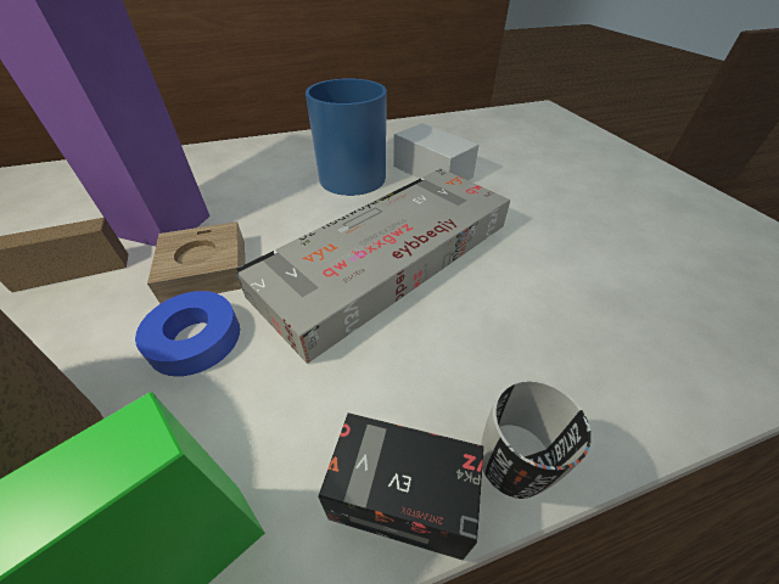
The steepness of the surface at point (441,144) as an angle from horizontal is 0 degrees.
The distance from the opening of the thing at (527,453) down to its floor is 4.8 centimeters.
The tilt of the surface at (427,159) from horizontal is 90 degrees.
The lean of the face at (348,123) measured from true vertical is 1 degree.
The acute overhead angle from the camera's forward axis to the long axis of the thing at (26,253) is 68 degrees.
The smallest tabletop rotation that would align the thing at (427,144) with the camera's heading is 44 degrees.
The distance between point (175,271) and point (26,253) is 12.6 centimeters.
